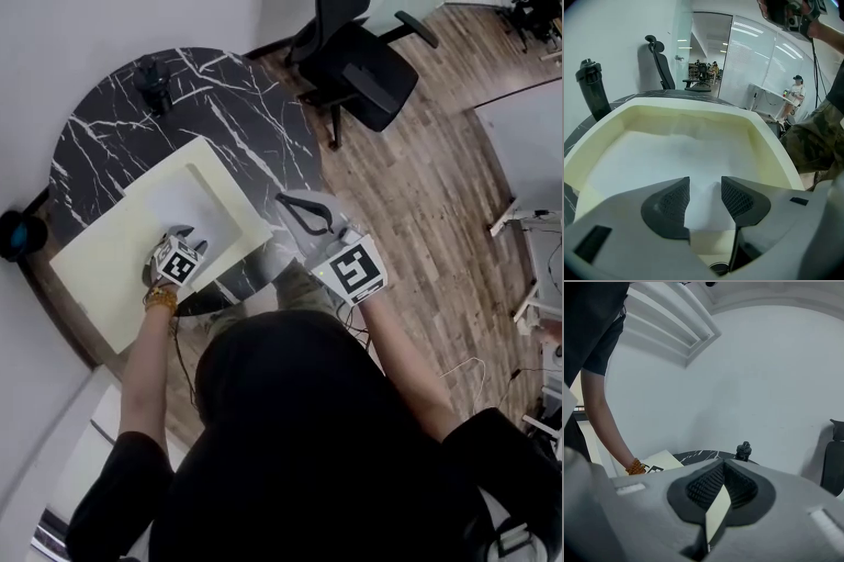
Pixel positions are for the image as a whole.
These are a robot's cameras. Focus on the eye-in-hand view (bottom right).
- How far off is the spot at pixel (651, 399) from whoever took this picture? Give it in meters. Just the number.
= 1.014
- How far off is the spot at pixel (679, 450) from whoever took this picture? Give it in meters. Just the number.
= 1.464
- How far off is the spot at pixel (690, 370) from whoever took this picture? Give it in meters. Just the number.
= 1.155
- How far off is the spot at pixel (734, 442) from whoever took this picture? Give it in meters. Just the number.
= 0.880
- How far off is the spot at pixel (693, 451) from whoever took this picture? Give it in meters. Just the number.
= 0.763
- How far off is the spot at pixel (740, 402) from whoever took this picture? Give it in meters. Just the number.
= 0.802
